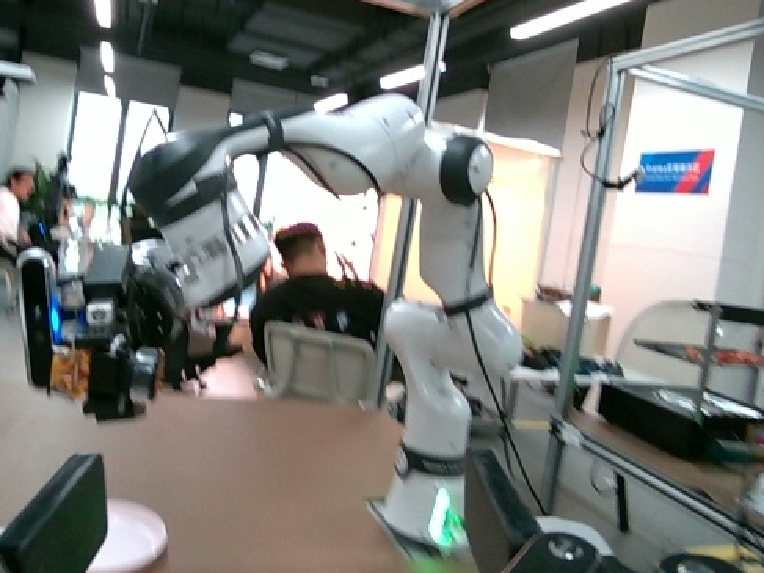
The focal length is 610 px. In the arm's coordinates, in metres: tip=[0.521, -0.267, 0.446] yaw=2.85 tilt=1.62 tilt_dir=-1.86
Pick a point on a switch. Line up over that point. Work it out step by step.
Switch: at (71, 371)
Going straight down, the gripper lands: below the picture
Offset right in the picture ~ -0.200 m
Offset up in the picture ~ 0.365 m
Picture right, in the arm's axes = (cos(yaw), sin(yaw)) = (cos(2.85), sin(2.85)) = (-0.958, 0.287)
Picture up, in the arm's axes = (-sin(yaw), cos(yaw)) = (-0.287, -0.958)
Move = offset right * picture right + offset up * picture up = -0.200 * (-0.958, 0.287) + 0.365 * (-0.287, -0.958) = (0.087, -0.407) m
Target = tip + move = (0.521, -0.267) + (0.087, -0.407) = (0.608, -0.674) m
Distance to move = sqrt(0.087**2 + (-0.407)**2) = 0.416 m
Lined up to begin with (within 0.02 m)? 0.416 >= 0.02, so no
